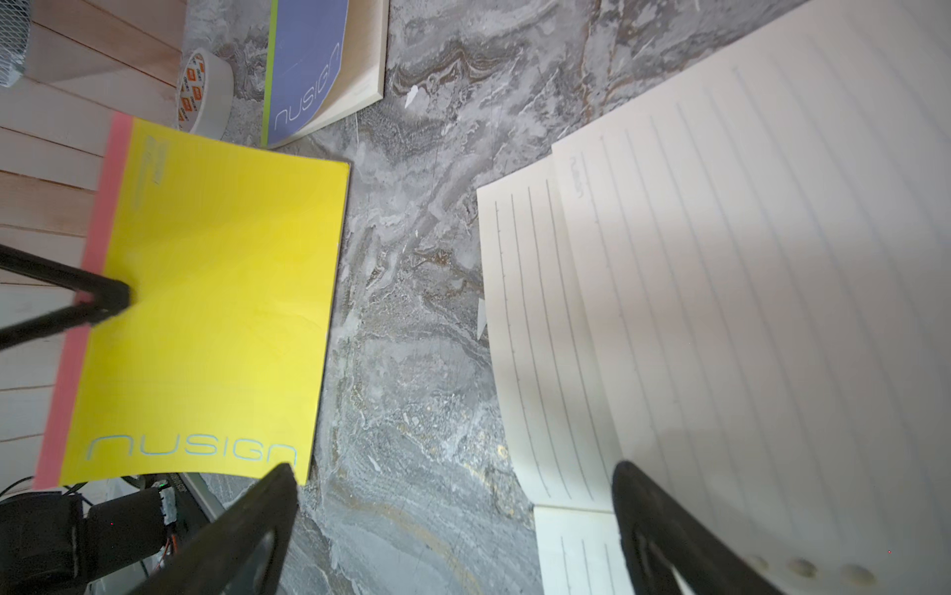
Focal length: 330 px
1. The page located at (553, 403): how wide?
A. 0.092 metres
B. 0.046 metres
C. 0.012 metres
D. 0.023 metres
B.
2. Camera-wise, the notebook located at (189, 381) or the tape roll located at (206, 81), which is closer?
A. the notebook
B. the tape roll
A.
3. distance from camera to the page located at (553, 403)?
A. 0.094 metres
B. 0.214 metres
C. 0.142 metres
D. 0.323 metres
C.
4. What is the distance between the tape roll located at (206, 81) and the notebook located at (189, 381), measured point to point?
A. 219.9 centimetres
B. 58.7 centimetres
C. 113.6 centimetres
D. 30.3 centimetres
D.
